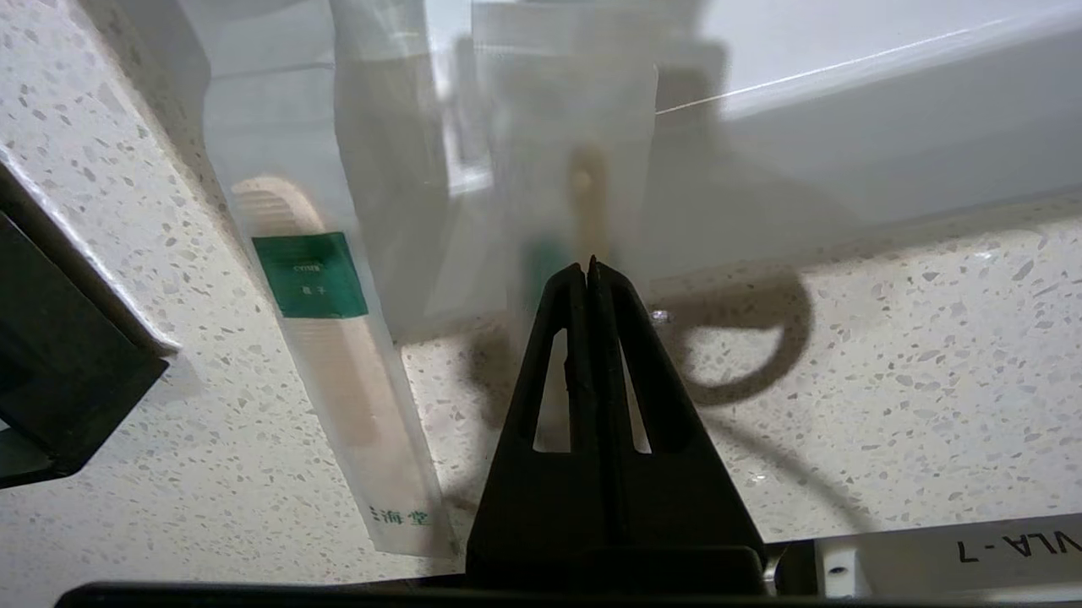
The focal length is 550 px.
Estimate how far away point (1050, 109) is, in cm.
16.0
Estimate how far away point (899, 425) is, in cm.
18.2
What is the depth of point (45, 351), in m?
0.15
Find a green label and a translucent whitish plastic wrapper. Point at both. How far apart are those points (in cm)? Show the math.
Green label: pixel (306, 260), depth ≈ 16.0 cm
Translucent whitish plastic wrapper: pixel (268, 39), depth ≈ 14.8 cm
Difference across the image ≈ 5.9 cm
Depth difference = 16.0 − 14.8 = 1.2 cm
Distance = √(difference across the image² + depth difference²) = √(5.9² + 1.2²) = 6.0 cm
